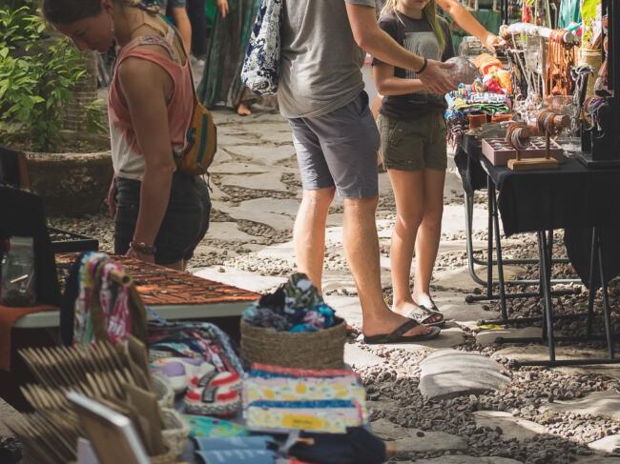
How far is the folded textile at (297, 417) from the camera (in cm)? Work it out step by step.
Opposite edges: (242, 418), (367, 419)
Actual size ≈ 24.5 cm
Size in pixels = √((367 - 242)² + (419 - 418)²) = 125 px
Focal length ≈ 1570 px
Depth = focal length × actual size / size in pixels = 1570 × 24.5 / 125 = 307.7 cm
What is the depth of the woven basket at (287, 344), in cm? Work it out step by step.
Opposite edges: (239, 343), (346, 344)
Actual size ≈ 23.2 cm
Size in pixels = √((346 - 239)² + (344 - 343)²) = 107 px
Depth = focal length × actual size / size in pixels = 1570 × 23.2 / 107 = 340.4 cm
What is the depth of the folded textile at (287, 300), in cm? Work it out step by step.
Opposite edges: (242, 321), (343, 321)
Actual size ≈ 22.5 cm
Size in pixels = 343 - 242 = 101 px
Depth = focal length × actual size / size in pixels = 1570 × 22.5 / 101 = 349.8 cm
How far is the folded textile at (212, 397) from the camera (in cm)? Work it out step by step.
Opposite edges: (183, 395), (242, 395)
Actual size ≈ 12.2 cm
Size in pixels = 242 - 183 = 59 px
Depth = focal length × actual size / size in pixels = 1570 × 12.2 / 59 = 324.6 cm
